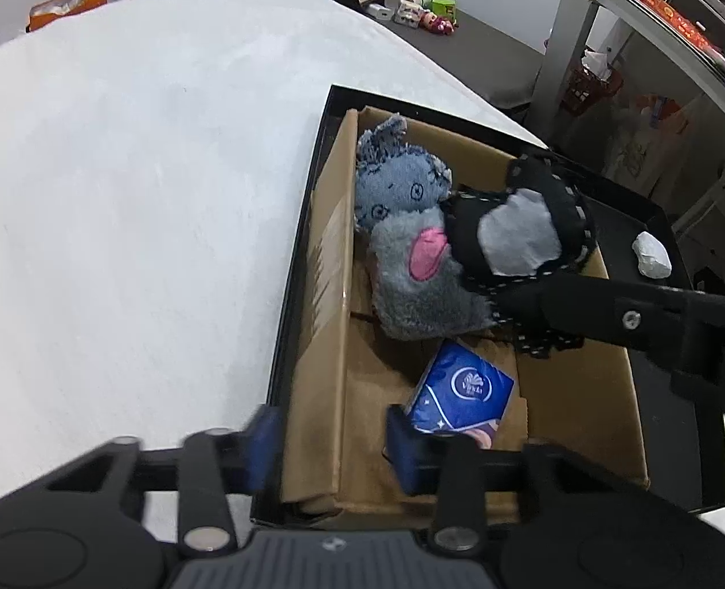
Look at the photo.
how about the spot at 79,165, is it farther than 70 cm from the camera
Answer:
nope
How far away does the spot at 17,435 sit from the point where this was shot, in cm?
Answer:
17.0 cm
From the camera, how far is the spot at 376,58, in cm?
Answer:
47.4 cm
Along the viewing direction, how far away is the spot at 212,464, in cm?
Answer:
8.0 cm
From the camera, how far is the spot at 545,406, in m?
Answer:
0.244 m
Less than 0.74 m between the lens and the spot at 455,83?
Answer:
yep
